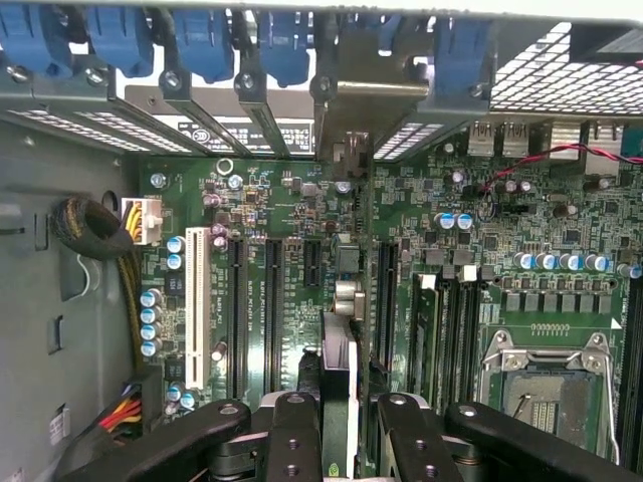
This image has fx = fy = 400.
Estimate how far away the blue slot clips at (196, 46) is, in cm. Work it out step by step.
Physical size ~ 1.2 cm
Edges: (178, 49), (230, 41)
Size in pixels = sqrt((230 - 178)**2 + (49 - 41)**2) = 53 px
Distance = focal length * physical size / size in pixels = 400 * 1.2 / 53 = 9.1 cm
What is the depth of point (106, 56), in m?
0.09
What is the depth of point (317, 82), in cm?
10.4
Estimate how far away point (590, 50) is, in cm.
8.4
